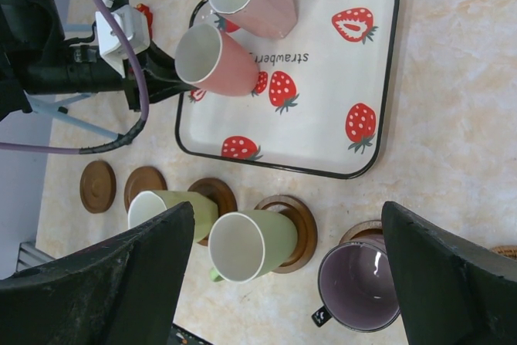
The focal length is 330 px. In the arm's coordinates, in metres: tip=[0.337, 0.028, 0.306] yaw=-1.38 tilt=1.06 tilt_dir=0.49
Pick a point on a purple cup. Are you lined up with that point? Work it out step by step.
Purple cup: pixel (356, 282)
Where the gripper would land if lowered straight down: (401, 203)
Offset right in the image ≈ -0.053 m
Offset up in the image ≈ -0.098 m
Image right, in the arm's axes = (cos(yaw), sin(yaw)) = (cos(-1.38), sin(-1.38)) = (0.190, -0.982)
Image up, in the arm's axes = (-sin(yaw), cos(yaw)) = (0.982, 0.190)
Move = offset right × image right + offset up × image up = -0.053 × (0.190, -0.982) + (-0.098) × (0.982, 0.190) = (-0.106, 0.033) m
Goal = tip + move = (0.337, 0.028) + (-0.106, 0.033) = (0.231, 0.061) m
Length of the move = √((-0.106)² + 0.033²) = 0.111 m
Lined up (within 0.02 m)? 0.111 ≥ 0.02, so no
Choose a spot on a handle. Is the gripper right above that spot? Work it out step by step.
Handle: pixel (322, 316)
Where the gripper would land if lowered straight down: (401, 203)
Offset right in the image ≈ -0.076 m
Offset up in the image ≈ -0.124 m
Image right, in the arm's axes = (cos(yaw), sin(yaw)) = (cos(-1.38), sin(-1.38)) = (0.190, -0.982)
Image up, in the arm's axes = (-sin(yaw), cos(yaw)) = (0.982, 0.190)
Move = offset right × image right + offset up × image up = -0.076 × (0.190, -0.982) + (-0.124) × (0.982, 0.190) = (-0.136, 0.051) m
Goal = tip + move = (0.337, 0.028) + (-0.136, 0.051) = (0.201, 0.079) m
Length of the move = √((-0.136)² + 0.051²) = 0.145 m
Lined up (within 0.02 m)? 0.145 ≥ 0.02, so no
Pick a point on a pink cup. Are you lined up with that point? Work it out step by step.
Pink cup: pixel (234, 75)
Where the gripper would land if lowered straight down: (401, 203)
Offset right in the image ≈ -0.204 m
Offset up in the image ≈ 0.172 m
Image right, in the arm's axes = (cos(yaw), sin(yaw)) = (cos(-1.38), sin(-1.38)) = (0.190, -0.982)
Image up, in the arm's axes = (-sin(yaw), cos(yaw)) = (0.982, 0.190)
Move = offset right × image right + offset up × image up = -0.204 × (0.190, -0.982) + 0.172 × (0.982, 0.190) = (0.130, 0.233) m
Goal = tip + move = (0.337, 0.028) + (0.130, 0.233) = (0.467, 0.261) m
Length of the move = √(0.130² + 0.233²) = 0.267 m
Lined up (within 0.02 m)? 0.267 ≥ 0.02, so no
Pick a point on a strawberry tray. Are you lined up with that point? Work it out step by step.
Strawberry tray: pixel (304, 125)
Where the gripper would land if lowered straight down: (401, 203)
Offset right in the image ≈ -0.130 m
Offset up in the image ≈ 0.109 m
Image right, in the arm's axes = (cos(yaw), sin(yaw)) = (cos(-1.38), sin(-1.38)) = (0.190, -0.982)
Image up, in the arm's axes = (-sin(yaw), cos(yaw)) = (0.982, 0.190)
Move = offset right × image right + offset up × image up = -0.130 × (0.190, -0.982) + 0.109 × (0.982, 0.190) = (0.082, 0.148) m
Goal = tip + move = (0.337, 0.028) + (0.082, 0.148) = (0.419, 0.176) m
Length of the move = √(0.082² + 0.148²) = 0.169 m
Lined up (within 0.02 m)? 0.169 ≥ 0.02, so no
